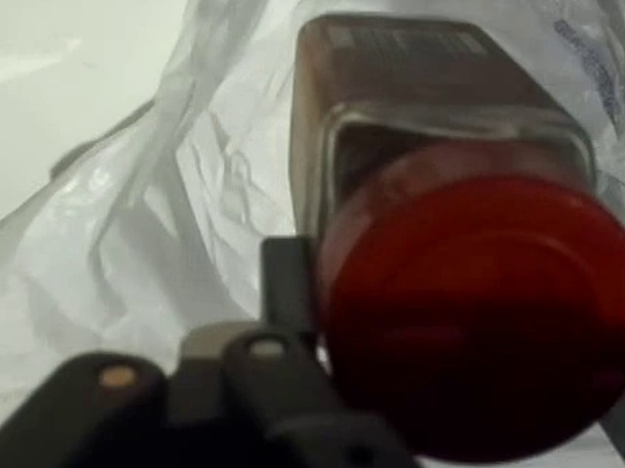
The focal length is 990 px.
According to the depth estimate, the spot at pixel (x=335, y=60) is 18.3 cm from the camera.
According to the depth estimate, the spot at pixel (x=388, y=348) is 13.2 cm from the camera.
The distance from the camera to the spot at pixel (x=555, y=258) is 13.0 cm.
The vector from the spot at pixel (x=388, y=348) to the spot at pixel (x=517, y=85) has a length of 6.0 cm.
